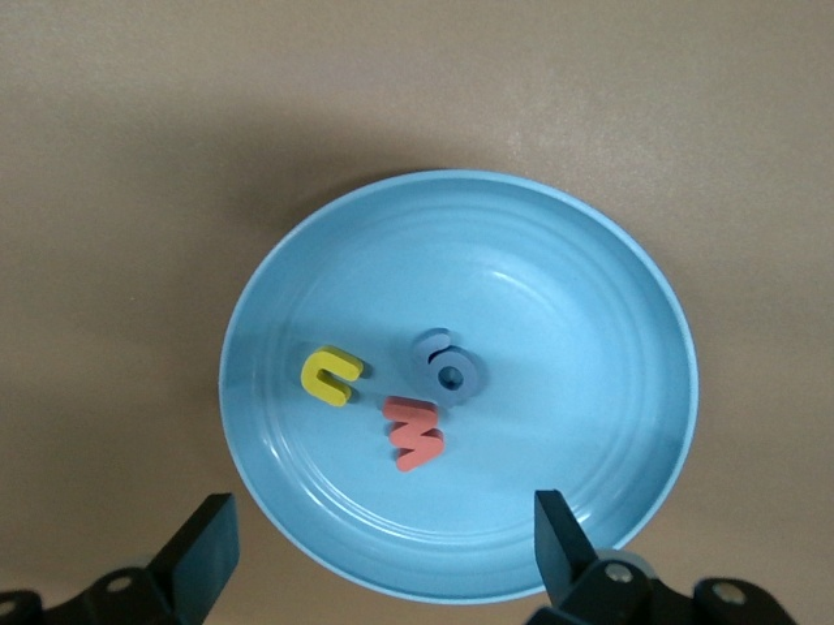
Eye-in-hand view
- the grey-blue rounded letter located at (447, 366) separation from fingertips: 7 cm
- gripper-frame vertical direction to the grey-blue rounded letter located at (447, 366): up
